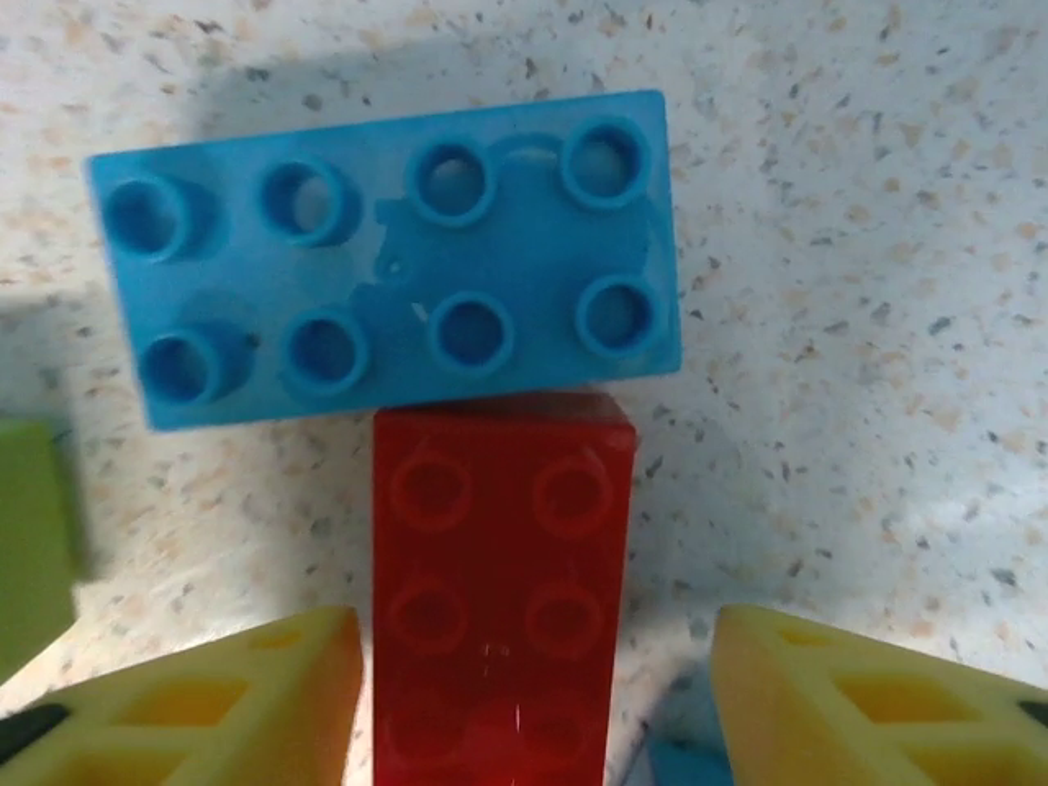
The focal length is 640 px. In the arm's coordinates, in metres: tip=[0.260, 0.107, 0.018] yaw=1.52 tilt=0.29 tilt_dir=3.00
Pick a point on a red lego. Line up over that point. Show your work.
Red lego: pixel (500, 573)
Spot straight below the gripper: (535, 637)
Error right in the image ≈ -0.005 m
Error up in the image ≈ 0.016 m
Image right, in the arm's axes = (cos(yaw), sin(yaw)) = (cos(1.52), sin(1.52)) = (0.051, 0.999)
Image up, in the arm's axes = (-sin(yaw), cos(yaw)) = (-0.999, 0.051)
Move = error right · image right + error up · image up = -0.005 · (0.051, 0.999) + 0.016 · (-0.999, 0.051) = (-0.016, -0.004) m
Goal = tip + move = (0.260, 0.107) + (-0.016, -0.004) = (0.244, 0.103) m
Distance to move = √((-0.016)² + (-0.004)²) = 0.016 m
Lined up to begin with (within 0.02 m)? 0.016 < 0.02, so yes
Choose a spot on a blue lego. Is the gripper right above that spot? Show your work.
Blue lego: pixel (393, 254)
Spot straight below the gripper: (535, 637)
Error right in the image ≈ -0.016 m
Error up in the image ≈ 0.054 m
Image right, in the arm's axes = (cos(yaw), sin(yaw)) = (cos(1.52), sin(1.52)) = (0.051, 0.999)
Image up, in the arm's axes = (-sin(yaw), cos(yaw)) = (-0.999, 0.051)
Move = error right · image right + error up · image up = -0.016 · (0.051, 0.999) + 0.054 · (-0.999, 0.051) = (-0.055, -0.013) m
Goal = tip + move = (0.260, 0.107) + (-0.055, -0.013) = (0.205, 0.094) m
Distance to move = √((-0.055)² + (-0.013)²) = 0.057 m
Lined up (within 0.02 m)? 0.057 ≥ 0.02, so no
